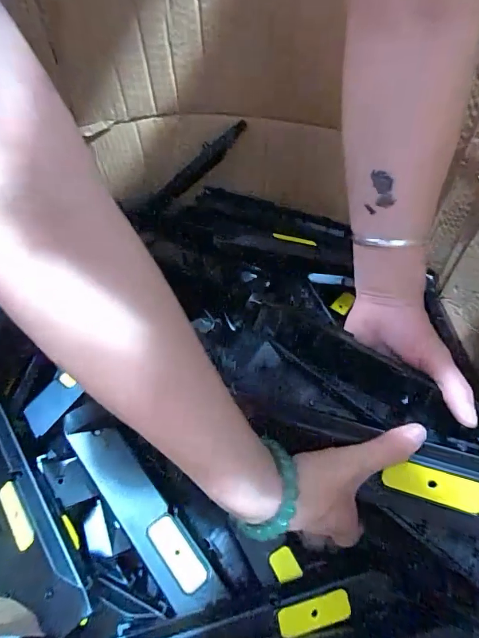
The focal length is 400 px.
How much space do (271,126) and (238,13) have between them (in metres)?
0.156

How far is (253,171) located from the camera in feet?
1.929

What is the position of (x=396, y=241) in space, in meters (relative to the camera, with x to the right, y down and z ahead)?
(0.121, -0.060, 0.310)

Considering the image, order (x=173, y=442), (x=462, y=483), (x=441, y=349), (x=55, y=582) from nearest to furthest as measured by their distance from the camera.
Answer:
(x=173, y=442)
(x=462, y=483)
(x=441, y=349)
(x=55, y=582)

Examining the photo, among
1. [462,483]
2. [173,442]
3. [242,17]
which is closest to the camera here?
[173,442]

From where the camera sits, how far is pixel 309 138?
573 mm

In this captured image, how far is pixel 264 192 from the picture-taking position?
0.597 m

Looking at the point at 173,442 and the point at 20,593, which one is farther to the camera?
the point at 20,593

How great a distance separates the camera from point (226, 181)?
0.593 meters

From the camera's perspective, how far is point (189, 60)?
47.3cm

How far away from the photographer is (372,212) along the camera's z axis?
30.0 centimetres

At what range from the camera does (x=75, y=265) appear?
173mm

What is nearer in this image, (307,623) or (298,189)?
(307,623)

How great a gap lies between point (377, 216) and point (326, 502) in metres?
0.211

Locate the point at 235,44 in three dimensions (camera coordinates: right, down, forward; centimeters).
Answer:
(-0.5, -31.3, 45.6)

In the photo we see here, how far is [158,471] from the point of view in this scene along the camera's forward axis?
39.0 cm

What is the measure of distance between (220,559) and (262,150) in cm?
51.1

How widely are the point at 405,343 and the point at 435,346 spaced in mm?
22

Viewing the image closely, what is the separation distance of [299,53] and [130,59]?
19.5 cm

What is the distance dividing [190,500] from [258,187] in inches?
16.99

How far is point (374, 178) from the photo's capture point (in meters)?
0.289

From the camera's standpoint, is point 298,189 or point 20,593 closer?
point 20,593

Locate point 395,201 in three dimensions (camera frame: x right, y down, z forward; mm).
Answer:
(112, -85, 289)
